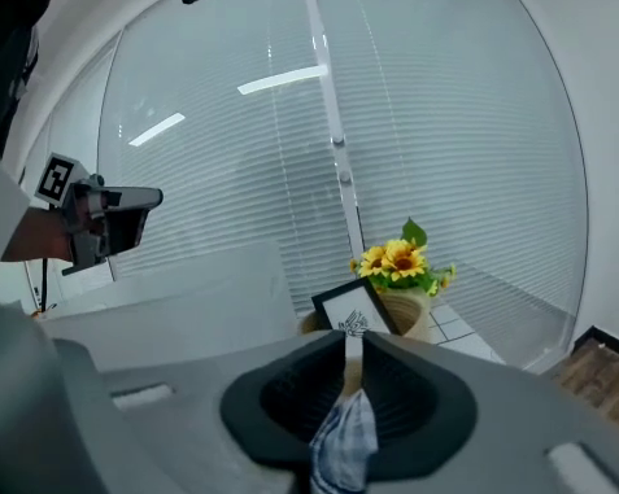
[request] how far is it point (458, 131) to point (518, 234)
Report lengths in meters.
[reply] 0.43 m.
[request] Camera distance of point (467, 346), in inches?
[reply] 9 in.
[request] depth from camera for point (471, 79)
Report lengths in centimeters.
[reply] 38 cm.
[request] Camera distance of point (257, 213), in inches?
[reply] 24 in.
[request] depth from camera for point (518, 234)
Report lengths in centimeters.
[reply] 45 cm.
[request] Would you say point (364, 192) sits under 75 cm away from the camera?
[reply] Yes.
